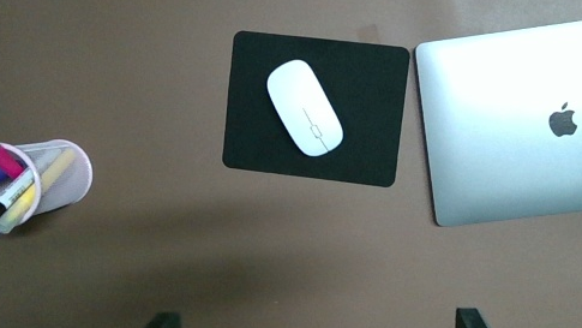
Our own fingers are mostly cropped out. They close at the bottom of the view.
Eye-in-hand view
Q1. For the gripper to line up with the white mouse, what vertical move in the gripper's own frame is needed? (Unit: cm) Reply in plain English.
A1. According to the wrist camera, the white mouse sits relative to the claw's center line at 9.1 cm up.

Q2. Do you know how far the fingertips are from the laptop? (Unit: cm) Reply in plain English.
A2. Straight-line range from the fingertips to the laptop: 43.9 cm.

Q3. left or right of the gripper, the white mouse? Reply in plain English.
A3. In the photo, the white mouse is found to the left of the gripper.

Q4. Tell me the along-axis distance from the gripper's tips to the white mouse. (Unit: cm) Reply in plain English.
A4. The white mouse lies ahead of the gripper tips, along the gripper axis, by 36.4 cm.

